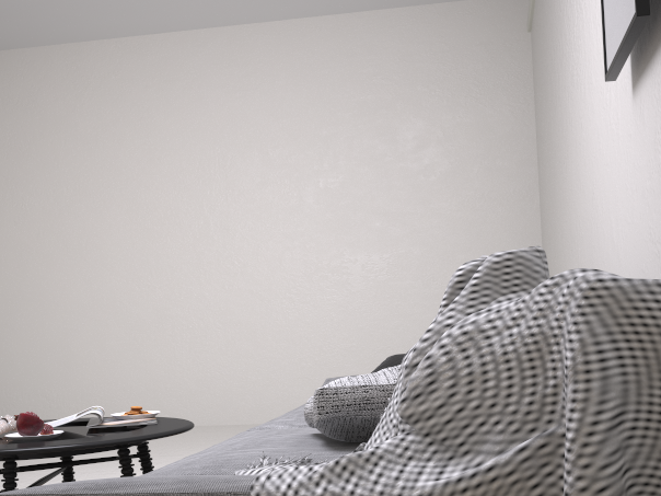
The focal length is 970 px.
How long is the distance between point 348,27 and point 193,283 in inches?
93.4

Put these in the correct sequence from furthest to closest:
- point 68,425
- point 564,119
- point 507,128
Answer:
point 507,128
point 564,119
point 68,425

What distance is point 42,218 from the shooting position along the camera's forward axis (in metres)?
8.10

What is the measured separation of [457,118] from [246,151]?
1.69 meters

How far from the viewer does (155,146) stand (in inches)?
314

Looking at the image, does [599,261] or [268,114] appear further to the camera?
[268,114]

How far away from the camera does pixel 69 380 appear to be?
7957 millimetres

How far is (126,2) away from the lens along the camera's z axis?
23.9 feet

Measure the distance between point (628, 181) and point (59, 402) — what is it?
620 centimetres

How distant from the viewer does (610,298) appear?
1274mm

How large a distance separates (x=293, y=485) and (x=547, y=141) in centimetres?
518

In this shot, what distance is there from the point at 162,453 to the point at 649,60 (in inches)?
173

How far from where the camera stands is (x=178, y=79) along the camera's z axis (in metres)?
7.99

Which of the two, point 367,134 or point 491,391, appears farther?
point 367,134

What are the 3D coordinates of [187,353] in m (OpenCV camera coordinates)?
(-1.16, 0.85, 7.81)

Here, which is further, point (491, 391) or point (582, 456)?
point (491, 391)

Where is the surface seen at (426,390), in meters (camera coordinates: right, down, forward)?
(0.14, 0.21, 1.40)

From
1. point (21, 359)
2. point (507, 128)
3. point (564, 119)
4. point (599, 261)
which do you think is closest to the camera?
point (599, 261)

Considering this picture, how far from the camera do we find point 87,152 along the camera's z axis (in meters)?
8.08

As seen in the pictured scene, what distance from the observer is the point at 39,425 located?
2789mm

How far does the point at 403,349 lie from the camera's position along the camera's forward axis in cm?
753

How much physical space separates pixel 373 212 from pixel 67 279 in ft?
8.56

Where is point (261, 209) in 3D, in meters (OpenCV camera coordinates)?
(-0.56, -0.30, 7.80)
